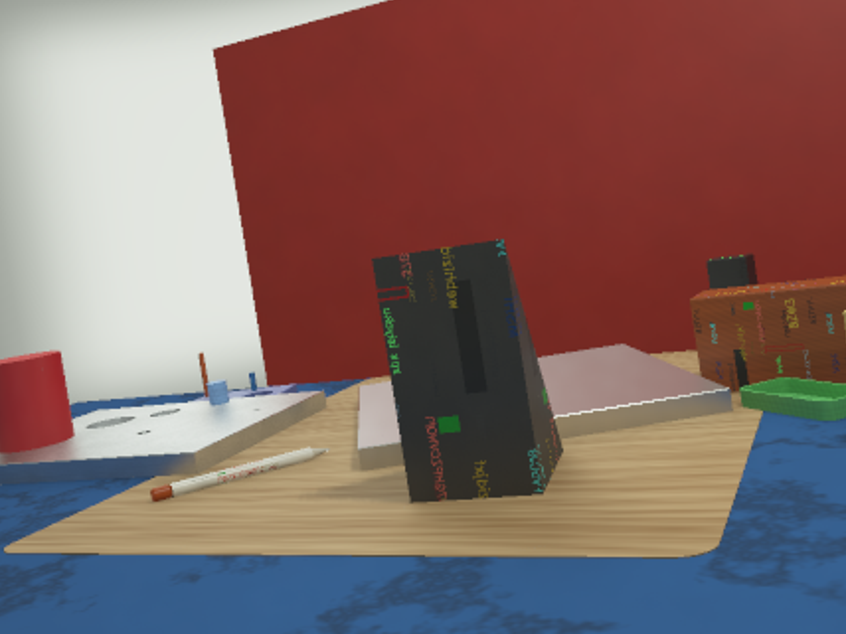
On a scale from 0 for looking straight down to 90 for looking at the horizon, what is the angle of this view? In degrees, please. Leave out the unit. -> 85
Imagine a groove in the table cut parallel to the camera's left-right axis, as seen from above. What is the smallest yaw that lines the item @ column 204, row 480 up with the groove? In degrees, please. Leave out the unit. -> 29
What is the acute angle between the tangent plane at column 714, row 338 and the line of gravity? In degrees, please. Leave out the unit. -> 0
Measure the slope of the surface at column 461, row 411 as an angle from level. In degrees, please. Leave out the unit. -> 90
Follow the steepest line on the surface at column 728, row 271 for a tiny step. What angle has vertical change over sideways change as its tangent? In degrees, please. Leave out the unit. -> 90
